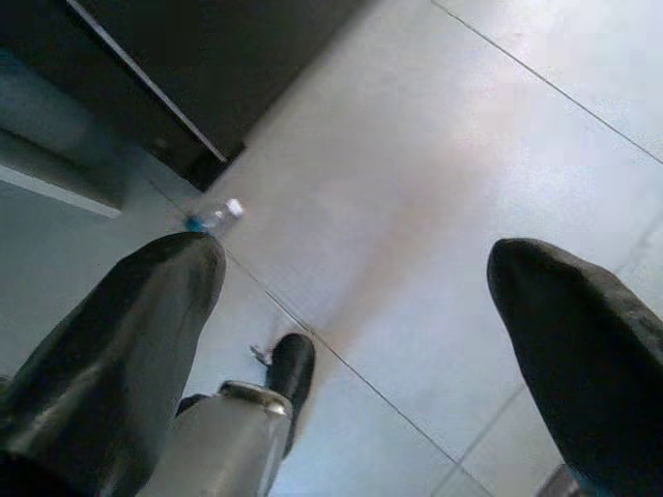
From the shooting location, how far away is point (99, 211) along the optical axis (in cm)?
68.4

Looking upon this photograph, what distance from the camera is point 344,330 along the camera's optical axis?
647 mm

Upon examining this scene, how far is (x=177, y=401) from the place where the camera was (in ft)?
0.266

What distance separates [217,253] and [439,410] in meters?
0.606

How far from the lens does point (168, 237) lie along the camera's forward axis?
0.089m

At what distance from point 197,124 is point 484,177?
0.440 metres

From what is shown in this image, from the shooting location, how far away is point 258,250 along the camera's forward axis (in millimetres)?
679

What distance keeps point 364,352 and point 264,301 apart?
0.174 metres

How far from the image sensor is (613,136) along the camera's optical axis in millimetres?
678

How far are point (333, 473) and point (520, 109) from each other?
2.130 feet

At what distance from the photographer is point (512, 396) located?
2.020ft

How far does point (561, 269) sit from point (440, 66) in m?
0.727

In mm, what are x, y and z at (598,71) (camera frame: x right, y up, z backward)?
(451, 291, -706)

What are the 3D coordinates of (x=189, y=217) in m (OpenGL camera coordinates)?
(-0.238, 0.043, -0.701)

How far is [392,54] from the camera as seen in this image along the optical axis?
0.730 m

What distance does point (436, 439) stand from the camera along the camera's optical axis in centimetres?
61.5

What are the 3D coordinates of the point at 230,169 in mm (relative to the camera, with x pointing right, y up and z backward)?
(-170, 126, -708)

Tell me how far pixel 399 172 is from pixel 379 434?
15.95 inches

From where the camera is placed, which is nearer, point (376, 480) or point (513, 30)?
point (376, 480)
